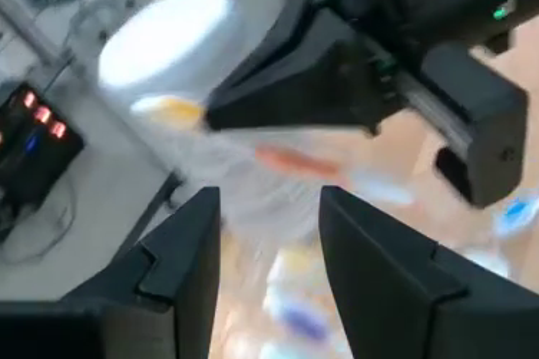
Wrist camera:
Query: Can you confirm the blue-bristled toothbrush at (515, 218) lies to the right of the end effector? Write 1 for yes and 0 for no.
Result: 1
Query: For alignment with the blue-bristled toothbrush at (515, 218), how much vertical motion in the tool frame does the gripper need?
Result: down 122mm
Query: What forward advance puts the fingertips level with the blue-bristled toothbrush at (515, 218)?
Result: 189mm
